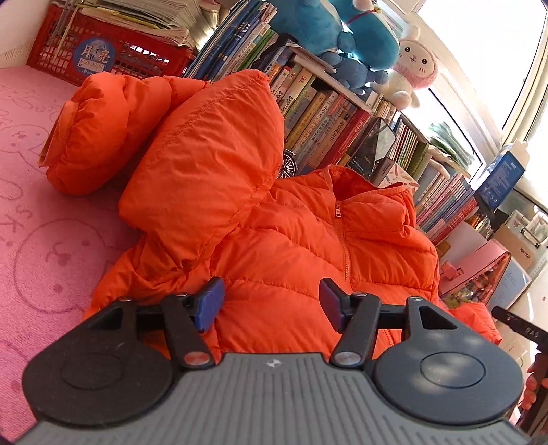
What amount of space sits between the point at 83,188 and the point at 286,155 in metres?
0.41

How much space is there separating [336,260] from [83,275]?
229mm

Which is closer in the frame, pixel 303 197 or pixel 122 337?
pixel 122 337

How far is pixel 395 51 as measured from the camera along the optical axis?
406mm

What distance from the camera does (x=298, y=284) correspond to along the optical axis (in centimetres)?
18.9

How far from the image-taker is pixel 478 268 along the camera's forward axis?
1.681 feet

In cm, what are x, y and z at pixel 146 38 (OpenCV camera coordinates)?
(-21.2, -30.8, 30.5)

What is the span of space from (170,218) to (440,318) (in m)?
0.13

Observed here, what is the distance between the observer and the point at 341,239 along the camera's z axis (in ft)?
0.98

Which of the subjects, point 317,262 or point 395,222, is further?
point 395,222

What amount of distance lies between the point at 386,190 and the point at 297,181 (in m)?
0.13

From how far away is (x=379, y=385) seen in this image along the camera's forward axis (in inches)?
1.85

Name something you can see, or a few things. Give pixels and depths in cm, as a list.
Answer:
- red plastic crate [113, 58]: 31.5 cm
- hood [371, 208]: 31.0 cm

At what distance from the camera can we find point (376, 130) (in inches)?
20.52

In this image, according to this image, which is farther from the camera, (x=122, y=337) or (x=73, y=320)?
(x=73, y=320)

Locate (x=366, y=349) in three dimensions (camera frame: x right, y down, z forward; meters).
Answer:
(0.026, 0.036, 0.063)

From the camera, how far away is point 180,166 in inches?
4.97

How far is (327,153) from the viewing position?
52.4 centimetres
